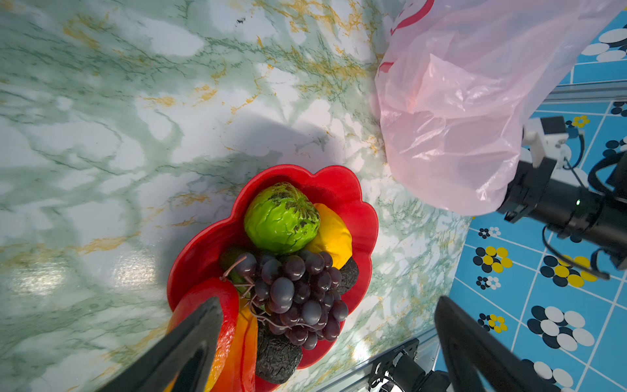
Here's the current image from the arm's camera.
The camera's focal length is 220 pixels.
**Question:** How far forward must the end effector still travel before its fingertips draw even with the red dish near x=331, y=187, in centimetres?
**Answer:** About 18.3 centimetres

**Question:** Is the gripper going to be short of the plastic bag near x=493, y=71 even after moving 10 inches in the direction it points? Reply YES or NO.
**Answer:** NO

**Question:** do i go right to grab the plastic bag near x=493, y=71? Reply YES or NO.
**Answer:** YES

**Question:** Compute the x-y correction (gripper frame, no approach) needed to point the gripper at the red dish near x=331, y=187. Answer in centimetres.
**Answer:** Right 1.0 centimetres, down 4.1 centimetres

